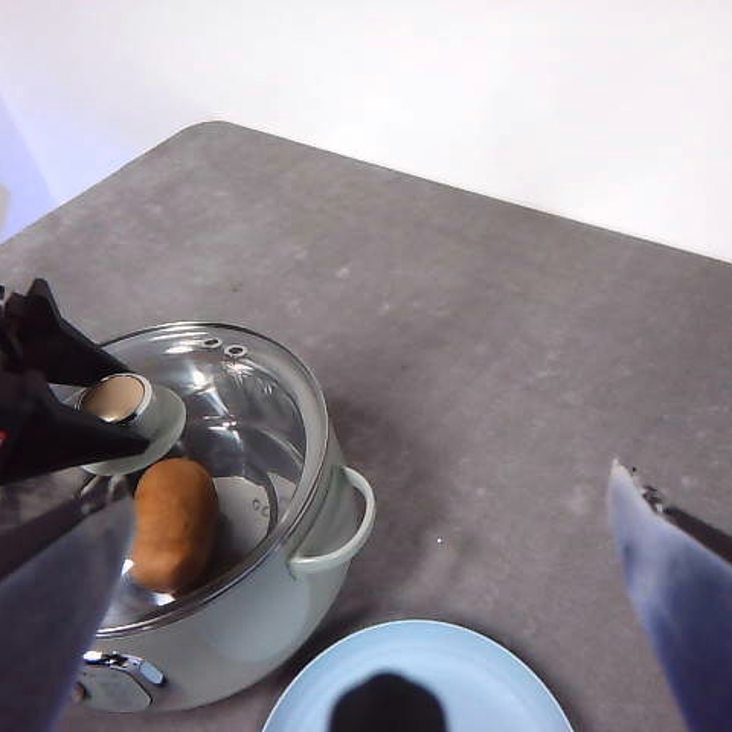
Operator: When listing objects in order starting from the image's right edge, does the potato come before or after the gripper?
Robot: after
Operator: Which sideways direction, left or right, would bring the gripper nearer to the lid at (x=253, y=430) as the camera sees it?
Robot: left
Operator: Which side border of the image, left or right, has more space between it and the lid?
Robot: right
